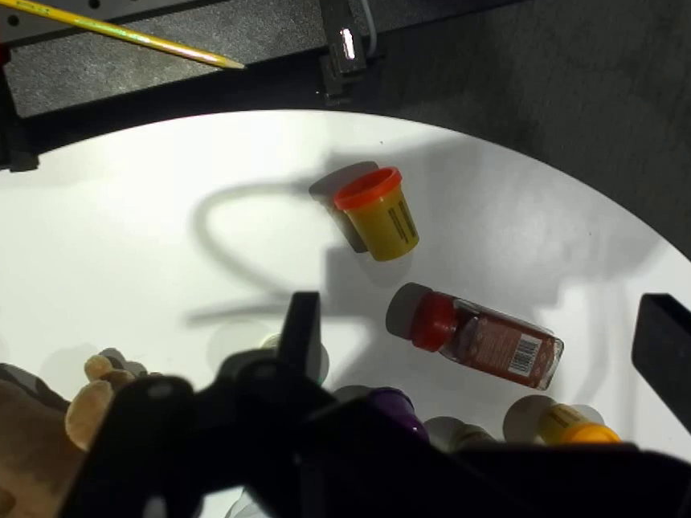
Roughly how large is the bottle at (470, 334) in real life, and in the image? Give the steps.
Actual span ≈ 11.5 cm
Edges: (414, 314), (556, 365)
Span in the image = √((556 - 414)² + (365 - 314)²) = 151 px
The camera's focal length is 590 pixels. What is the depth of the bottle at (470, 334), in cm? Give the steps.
Distance from the camera = focal length × actual span / span in the image = 590 × 11.5 / 151 = 44.9 cm
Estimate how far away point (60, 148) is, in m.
0.412
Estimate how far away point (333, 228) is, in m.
0.446
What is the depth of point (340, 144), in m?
0.435
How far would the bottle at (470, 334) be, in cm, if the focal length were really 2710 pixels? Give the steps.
Distance from the camera = focal length × actual span / span in the image = 2710 × 11.5 / 151 = 206.4 cm
